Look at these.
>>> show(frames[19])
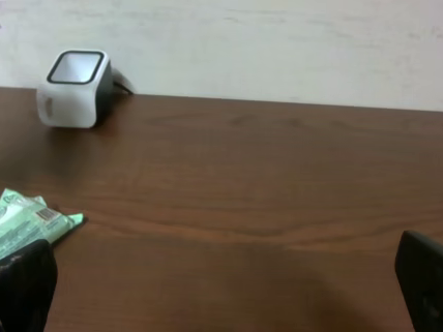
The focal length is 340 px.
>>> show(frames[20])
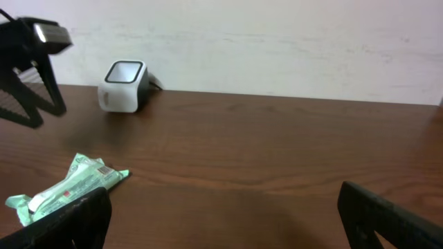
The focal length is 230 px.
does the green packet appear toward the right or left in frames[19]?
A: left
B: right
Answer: A
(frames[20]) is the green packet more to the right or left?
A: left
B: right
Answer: A
